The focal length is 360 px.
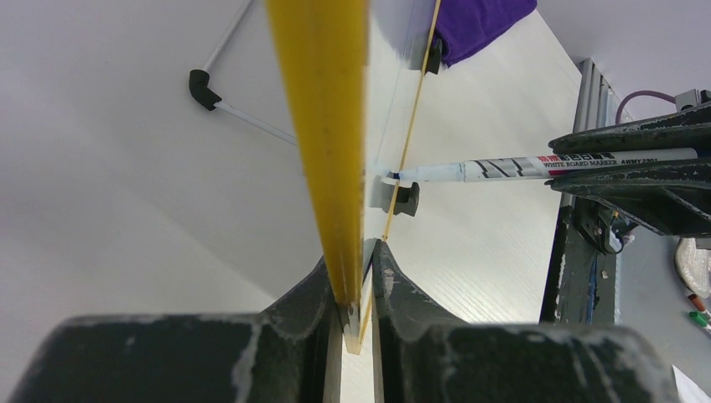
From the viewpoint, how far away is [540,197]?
418 mm

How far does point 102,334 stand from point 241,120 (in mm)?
213

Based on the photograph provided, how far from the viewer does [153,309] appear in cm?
17.7

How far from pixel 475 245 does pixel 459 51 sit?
8.10 inches

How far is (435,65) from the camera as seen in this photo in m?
0.355

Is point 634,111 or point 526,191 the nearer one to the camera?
point 526,191

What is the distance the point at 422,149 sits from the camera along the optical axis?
0.322 m

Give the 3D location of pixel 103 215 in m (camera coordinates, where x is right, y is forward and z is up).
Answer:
(-0.126, 0.175, -0.006)

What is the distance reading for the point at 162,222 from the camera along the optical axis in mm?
189

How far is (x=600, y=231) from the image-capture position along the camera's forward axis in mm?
464

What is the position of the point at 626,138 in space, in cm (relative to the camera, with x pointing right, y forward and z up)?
(10.5, 14.1, 2.5)

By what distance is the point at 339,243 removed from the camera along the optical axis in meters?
0.069

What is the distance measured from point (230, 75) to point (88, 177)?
0.340 ft

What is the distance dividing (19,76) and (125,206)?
76 mm

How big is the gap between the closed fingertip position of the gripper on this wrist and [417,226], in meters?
0.152

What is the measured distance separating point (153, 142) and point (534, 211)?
37.3 cm

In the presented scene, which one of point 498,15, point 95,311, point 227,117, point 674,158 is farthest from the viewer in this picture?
point 498,15

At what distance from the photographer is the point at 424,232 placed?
0.296m

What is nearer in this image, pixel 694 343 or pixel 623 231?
pixel 623 231

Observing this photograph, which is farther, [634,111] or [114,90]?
[634,111]

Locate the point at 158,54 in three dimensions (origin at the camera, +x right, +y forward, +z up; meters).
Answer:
(-0.119, 0.211, 0.087)

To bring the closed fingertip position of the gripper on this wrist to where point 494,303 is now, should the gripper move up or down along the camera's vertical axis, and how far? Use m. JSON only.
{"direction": "down", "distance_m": 0.072}

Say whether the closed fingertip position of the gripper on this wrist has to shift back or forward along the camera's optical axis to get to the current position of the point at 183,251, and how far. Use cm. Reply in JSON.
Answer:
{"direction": "forward", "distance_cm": 4.2}

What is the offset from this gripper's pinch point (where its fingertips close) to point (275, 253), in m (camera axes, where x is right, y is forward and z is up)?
(-0.050, 0.071, -0.012)

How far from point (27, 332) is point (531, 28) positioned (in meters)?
0.629

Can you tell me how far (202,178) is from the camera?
20.7 centimetres

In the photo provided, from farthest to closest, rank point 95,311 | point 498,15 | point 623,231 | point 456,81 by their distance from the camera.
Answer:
point 623,231 > point 498,15 > point 456,81 > point 95,311
